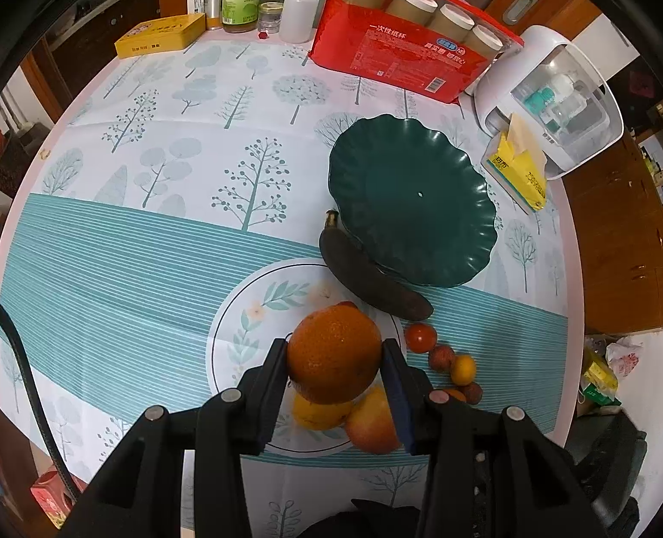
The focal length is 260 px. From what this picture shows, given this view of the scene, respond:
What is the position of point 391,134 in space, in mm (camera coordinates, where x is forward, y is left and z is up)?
(327, -83, 187)

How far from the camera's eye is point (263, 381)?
85 mm

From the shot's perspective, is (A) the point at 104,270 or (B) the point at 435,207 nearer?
(A) the point at 104,270

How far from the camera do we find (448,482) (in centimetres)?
4.1

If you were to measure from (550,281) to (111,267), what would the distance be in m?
0.669

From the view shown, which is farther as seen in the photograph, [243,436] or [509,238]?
[509,238]

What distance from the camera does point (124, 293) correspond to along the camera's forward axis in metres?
0.213

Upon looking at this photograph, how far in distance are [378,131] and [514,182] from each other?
25.7cm

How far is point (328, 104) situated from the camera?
13.07 inches

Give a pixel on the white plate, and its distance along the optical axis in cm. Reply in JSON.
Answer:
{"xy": [229, 333], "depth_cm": 23.3}

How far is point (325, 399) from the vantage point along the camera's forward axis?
0.342 feet

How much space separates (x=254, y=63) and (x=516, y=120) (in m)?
0.455

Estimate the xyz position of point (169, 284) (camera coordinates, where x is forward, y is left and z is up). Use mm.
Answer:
(229, 162, -14)

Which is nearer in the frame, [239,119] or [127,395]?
[127,395]

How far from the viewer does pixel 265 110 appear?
1.002 feet

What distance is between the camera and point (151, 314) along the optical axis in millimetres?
217

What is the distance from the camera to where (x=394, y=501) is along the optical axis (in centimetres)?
22.1

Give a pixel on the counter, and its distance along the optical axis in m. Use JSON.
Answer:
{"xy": [160, 230], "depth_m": 0.238}

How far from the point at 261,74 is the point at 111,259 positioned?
0.340 meters
